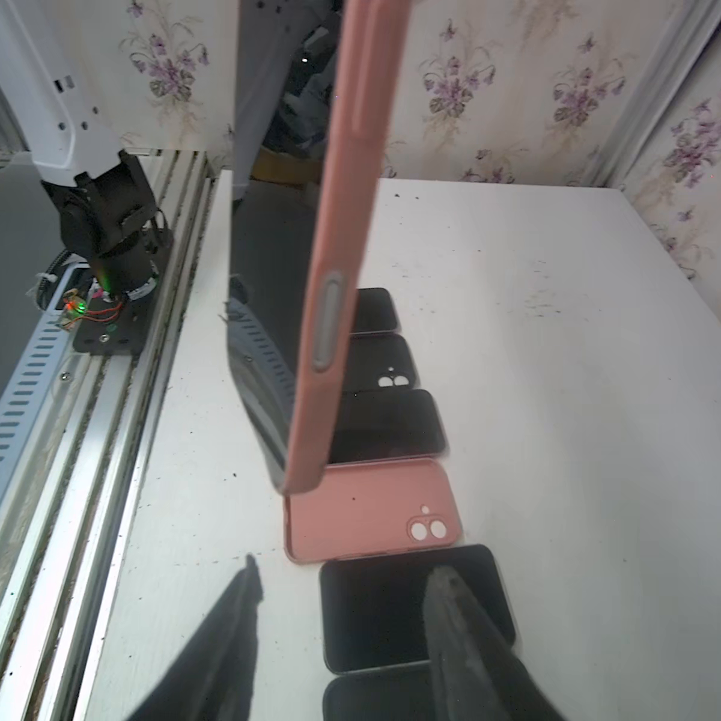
1. Based on this photo, what's the distance between the empty pink case at x=370, y=515 and the pink silicone case at x=339, y=250 in centimetres?
32cm
2. Give the depth of the pink silicone case at x=339, y=250 relative to the camera. (in centimetres)
7cm
3. The empty pink case at x=370, y=515: how long in centimetres?
15cm
4. Please tell me the depth of the empty pink case at x=370, y=515 as seen from the camera. (in centimetres)
36cm
